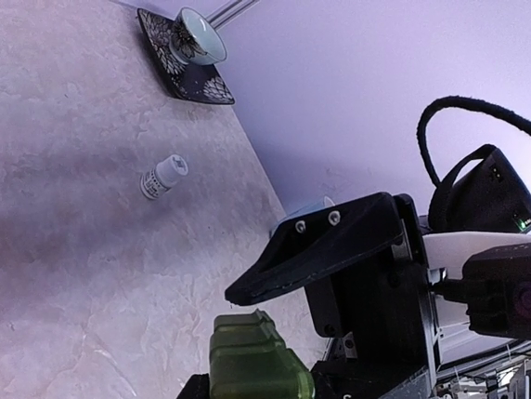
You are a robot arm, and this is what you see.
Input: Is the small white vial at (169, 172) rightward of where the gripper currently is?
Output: no
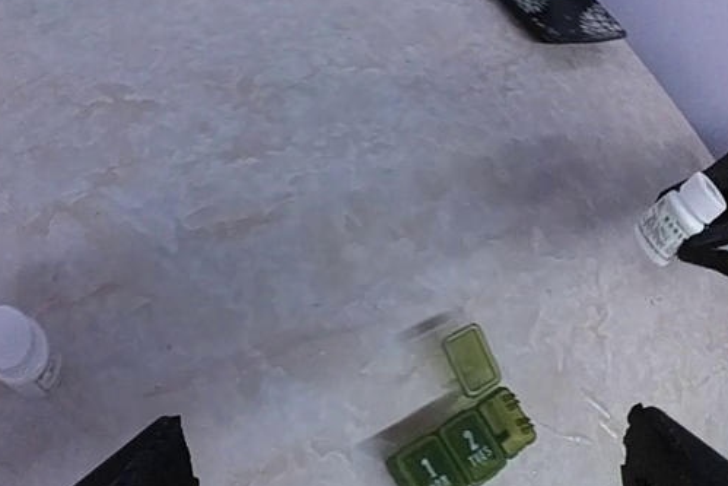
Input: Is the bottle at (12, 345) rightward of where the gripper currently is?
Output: no
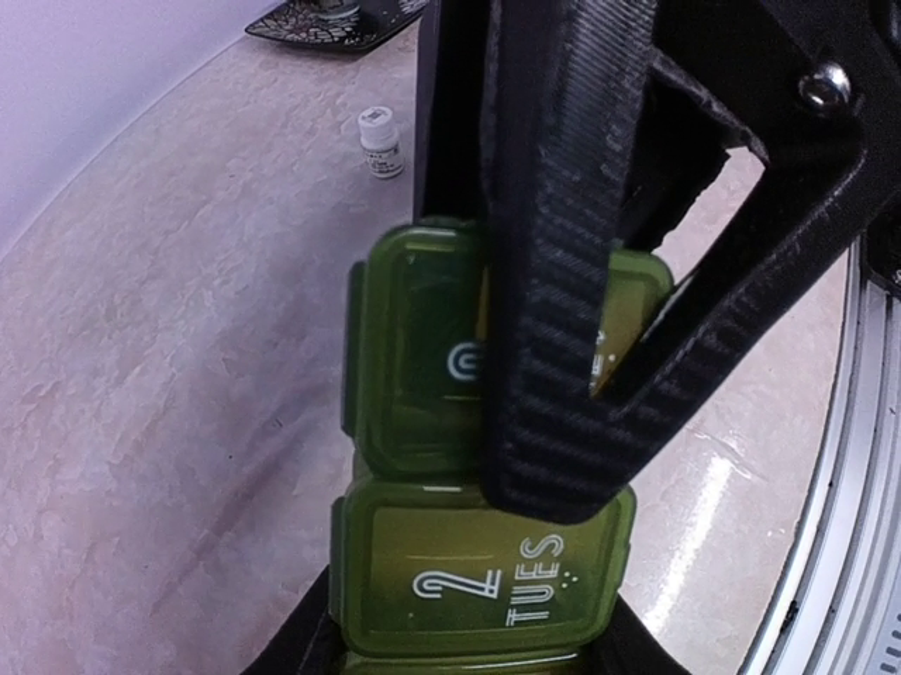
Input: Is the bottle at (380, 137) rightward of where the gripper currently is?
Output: no
